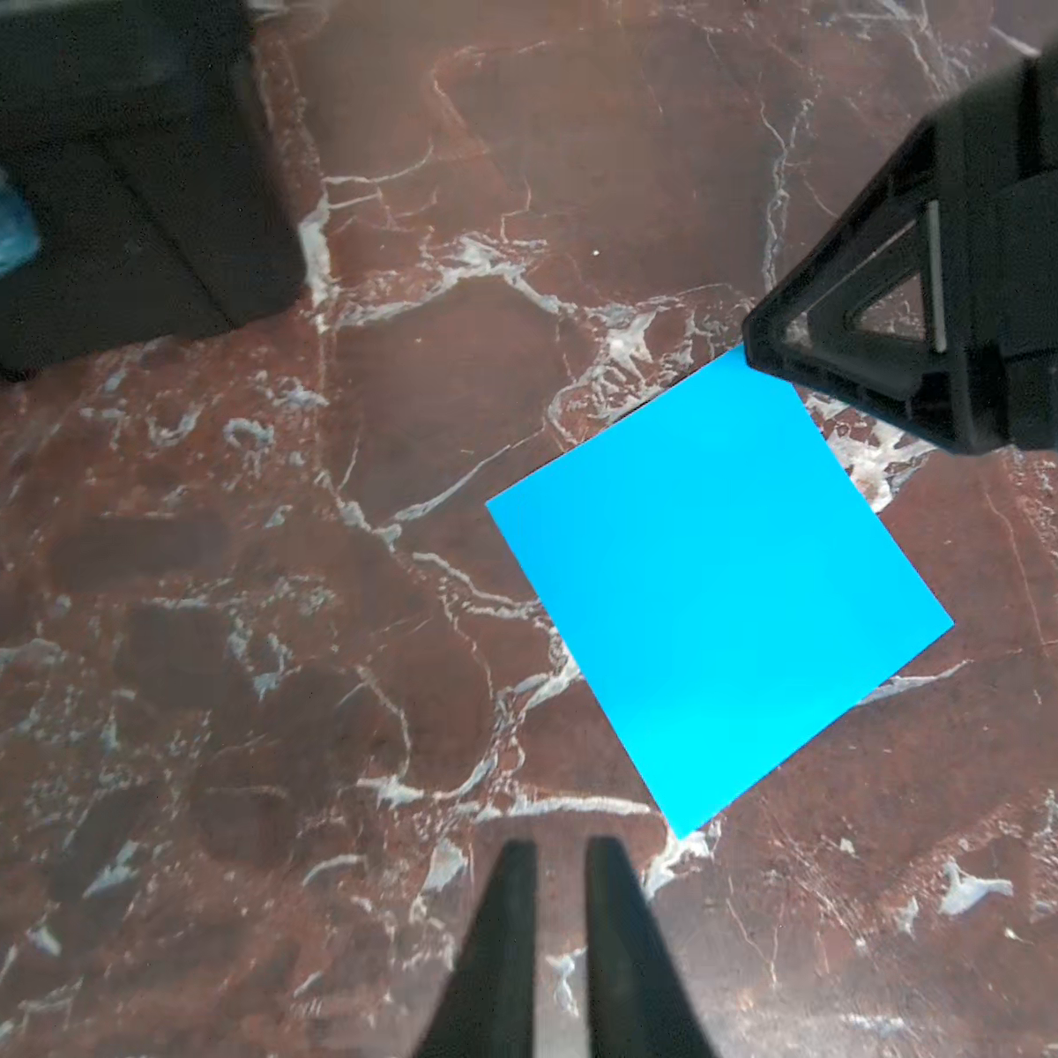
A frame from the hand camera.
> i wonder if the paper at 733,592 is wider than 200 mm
Nope.
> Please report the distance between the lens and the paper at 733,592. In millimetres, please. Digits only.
205
